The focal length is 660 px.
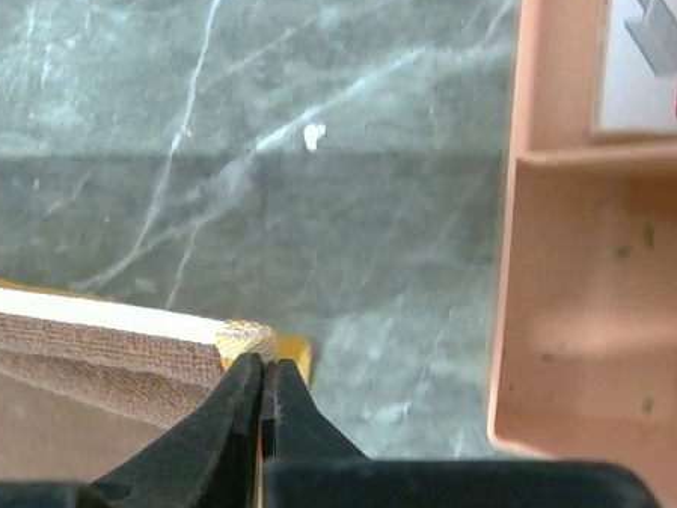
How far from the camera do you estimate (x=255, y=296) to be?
24.3 centimetres

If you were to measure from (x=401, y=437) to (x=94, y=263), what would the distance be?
0.449 feet

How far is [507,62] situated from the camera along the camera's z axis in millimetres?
227

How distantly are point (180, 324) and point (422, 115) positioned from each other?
11.8cm

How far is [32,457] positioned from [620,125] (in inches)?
9.61

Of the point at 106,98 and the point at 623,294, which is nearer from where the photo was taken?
the point at 623,294

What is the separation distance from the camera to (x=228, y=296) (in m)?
0.245

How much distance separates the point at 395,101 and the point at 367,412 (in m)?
0.111

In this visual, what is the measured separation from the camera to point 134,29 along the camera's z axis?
24.9cm

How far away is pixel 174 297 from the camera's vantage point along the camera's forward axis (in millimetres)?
249

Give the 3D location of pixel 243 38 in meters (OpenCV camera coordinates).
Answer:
(-0.035, -0.079, 0.242)

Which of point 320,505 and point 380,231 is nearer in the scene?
point 320,505

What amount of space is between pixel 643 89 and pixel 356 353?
12.2cm

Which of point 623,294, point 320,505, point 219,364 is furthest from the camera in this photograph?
point 623,294

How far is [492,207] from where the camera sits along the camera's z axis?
229 mm

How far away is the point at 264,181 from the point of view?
0.242m

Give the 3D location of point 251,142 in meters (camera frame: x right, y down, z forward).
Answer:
(-0.033, -0.041, 0.242)

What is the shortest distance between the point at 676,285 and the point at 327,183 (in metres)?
0.120

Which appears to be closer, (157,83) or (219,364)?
(219,364)

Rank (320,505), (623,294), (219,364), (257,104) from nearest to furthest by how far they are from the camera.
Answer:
(320,505)
(219,364)
(623,294)
(257,104)

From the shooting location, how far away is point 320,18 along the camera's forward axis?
0.237 m

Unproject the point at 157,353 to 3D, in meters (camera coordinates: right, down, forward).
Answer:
(-0.047, 0.026, 0.167)

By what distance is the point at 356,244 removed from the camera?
237 millimetres
